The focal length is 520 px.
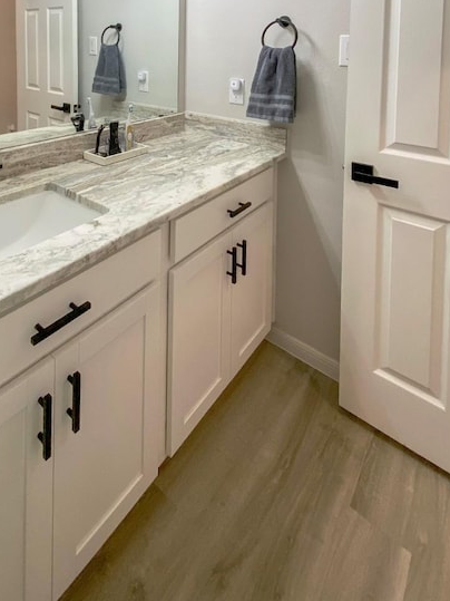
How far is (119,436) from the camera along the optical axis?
1.37m

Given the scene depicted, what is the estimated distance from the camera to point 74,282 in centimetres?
108

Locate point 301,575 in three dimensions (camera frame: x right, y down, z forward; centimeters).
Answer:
(20, 72, 149)

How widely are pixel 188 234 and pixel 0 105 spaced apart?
74cm

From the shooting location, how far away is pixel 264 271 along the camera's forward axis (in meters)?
2.21

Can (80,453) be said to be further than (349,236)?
No

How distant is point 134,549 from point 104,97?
5.19ft

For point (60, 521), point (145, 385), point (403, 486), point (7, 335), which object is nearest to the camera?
point (7, 335)

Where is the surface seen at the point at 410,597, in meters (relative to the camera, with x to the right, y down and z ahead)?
(0.47, 0.74, 1.45)

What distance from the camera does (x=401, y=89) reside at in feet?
5.20

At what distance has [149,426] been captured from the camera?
1.50 metres

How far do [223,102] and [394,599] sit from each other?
1903mm

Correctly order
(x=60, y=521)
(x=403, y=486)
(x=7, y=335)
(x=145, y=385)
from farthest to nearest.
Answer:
(x=403, y=486)
(x=145, y=385)
(x=60, y=521)
(x=7, y=335)

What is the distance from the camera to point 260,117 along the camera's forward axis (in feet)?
6.68

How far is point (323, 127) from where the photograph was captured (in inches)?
79.4

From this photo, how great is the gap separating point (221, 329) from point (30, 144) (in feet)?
2.99

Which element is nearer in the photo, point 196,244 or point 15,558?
point 15,558

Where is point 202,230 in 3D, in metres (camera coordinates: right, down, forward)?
(-0.07, -0.22, 1.60)

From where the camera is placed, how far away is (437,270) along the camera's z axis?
1.68 m

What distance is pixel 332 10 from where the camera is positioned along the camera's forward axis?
1.84 meters

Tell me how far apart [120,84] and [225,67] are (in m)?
0.49

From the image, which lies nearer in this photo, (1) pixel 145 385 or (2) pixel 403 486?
(1) pixel 145 385

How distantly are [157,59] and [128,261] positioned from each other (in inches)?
54.2
